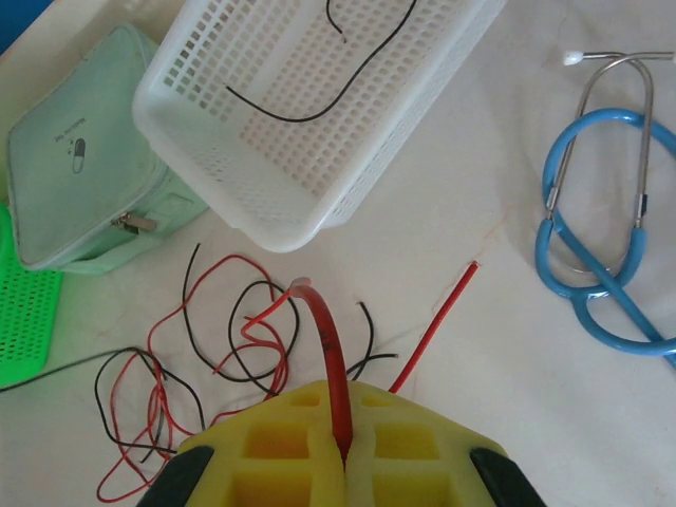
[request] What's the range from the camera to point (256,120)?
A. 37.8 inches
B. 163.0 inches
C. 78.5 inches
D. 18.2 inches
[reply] D
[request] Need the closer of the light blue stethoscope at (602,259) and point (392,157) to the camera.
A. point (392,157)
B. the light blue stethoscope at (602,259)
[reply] B
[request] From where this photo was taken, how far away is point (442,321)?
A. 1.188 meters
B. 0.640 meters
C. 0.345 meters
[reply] C
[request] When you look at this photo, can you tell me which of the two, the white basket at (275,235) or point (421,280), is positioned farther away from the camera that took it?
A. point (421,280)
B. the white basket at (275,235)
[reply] A
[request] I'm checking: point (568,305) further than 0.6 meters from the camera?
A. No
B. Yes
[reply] A
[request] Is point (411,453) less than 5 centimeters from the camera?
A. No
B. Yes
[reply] A
